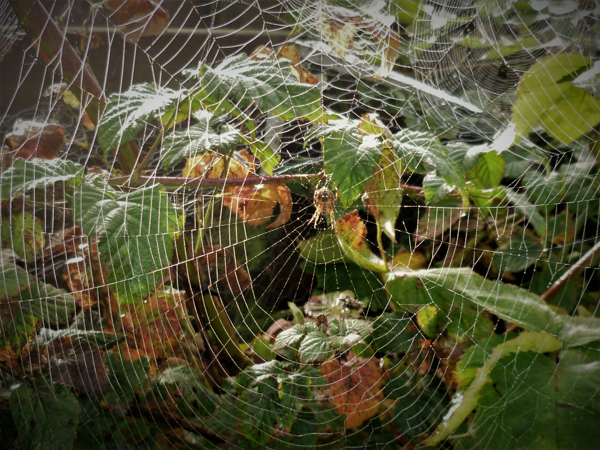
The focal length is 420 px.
What's the camera's distance to the thorny stem near (228, 180)?
Answer: About 9.1 inches from the camera.
Judging from the image, how far is the thorny stem near (228, 180) from the sunlit leaf near (260, 87)?
Answer: Just about 2.1 inches.
Quick one: depth of the fallen leaf near (355, 387)?
Answer: The camera is 9.0 inches from the fallen leaf near (355, 387).
